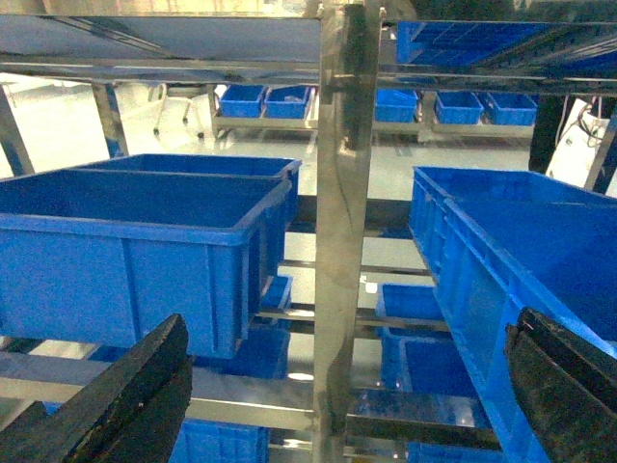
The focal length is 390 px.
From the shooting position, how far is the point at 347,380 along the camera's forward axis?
402 mm

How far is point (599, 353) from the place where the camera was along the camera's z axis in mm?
82

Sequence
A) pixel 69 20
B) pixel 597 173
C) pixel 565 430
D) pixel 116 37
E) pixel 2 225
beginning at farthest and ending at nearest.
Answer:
pixel 597 173
pixel 2 225
pixel 116 37
pixel 69 20
pixel 565 430

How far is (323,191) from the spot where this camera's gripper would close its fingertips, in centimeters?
21.2

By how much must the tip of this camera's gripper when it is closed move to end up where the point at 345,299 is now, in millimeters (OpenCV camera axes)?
(16, 30, 251)

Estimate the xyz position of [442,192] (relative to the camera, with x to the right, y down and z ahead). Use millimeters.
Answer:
(230, -90, 719)

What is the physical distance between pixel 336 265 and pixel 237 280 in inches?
6.42

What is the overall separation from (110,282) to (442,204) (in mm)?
510

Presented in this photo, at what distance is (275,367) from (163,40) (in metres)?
0.747

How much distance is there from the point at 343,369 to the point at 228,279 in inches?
6.36

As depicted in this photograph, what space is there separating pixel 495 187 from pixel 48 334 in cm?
104.9

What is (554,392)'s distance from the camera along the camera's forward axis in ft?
0.269

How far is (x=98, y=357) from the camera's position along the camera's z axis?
50.0cm

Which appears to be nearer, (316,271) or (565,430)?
(565,430)

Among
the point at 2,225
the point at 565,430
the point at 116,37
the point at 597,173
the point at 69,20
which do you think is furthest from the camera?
the point at 597,173

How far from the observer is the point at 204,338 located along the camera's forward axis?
0.475 meters

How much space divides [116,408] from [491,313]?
1.382 feet

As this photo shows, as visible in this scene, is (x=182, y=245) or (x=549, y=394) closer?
(x=549, y=394)

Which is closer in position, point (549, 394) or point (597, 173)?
point (549, 394)

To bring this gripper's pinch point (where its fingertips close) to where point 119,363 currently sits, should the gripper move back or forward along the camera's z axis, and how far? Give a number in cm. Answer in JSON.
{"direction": "back", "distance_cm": 2.0}

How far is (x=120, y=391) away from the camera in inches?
2.91

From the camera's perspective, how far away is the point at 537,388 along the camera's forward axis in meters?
0.090

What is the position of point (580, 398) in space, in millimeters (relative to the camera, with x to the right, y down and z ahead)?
(50, 30, 75)

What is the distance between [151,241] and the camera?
16.91 inches

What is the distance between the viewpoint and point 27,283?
0.476m

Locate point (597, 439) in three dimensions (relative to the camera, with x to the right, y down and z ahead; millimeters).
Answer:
(51, 36, 71)

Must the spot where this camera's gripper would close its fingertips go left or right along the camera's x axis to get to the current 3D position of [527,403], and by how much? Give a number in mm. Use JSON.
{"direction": "right", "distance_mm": 42}
